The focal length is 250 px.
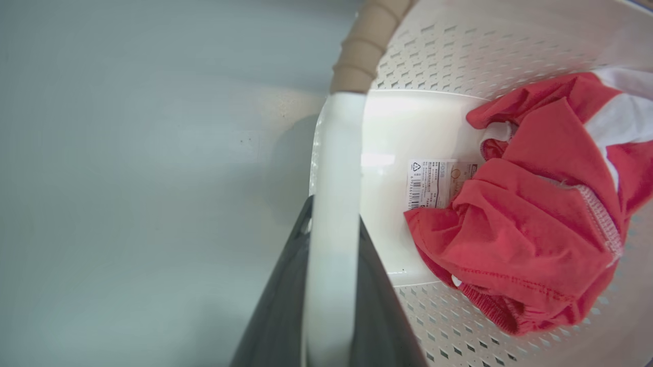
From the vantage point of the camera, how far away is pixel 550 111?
0.162 m

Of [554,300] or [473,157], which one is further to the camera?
[473,157]

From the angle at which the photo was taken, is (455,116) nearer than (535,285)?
No

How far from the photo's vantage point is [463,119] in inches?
9.19

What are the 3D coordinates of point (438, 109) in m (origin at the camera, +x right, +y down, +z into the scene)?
(0.100, -0.076, 0.224)

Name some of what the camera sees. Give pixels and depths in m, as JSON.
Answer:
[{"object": "paper label", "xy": [433, 184], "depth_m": 0.238}, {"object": "garment", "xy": [535, 214], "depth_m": 0.154}]

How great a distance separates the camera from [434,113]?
22.4cm

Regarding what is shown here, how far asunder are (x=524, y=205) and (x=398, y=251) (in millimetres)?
111

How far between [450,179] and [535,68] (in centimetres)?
10.8

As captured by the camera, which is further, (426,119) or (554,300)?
(426,119)

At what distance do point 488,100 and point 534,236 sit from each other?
134 mm

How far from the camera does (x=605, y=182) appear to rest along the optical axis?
0.137 meters

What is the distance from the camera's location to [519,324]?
0.187 metres

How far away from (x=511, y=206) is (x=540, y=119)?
65mm

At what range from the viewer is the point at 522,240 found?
155mm

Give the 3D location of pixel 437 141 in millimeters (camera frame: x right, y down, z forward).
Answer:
(103, -49, 230)

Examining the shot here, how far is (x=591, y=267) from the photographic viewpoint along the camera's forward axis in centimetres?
13.9

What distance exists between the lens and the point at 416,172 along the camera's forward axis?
0.758ft
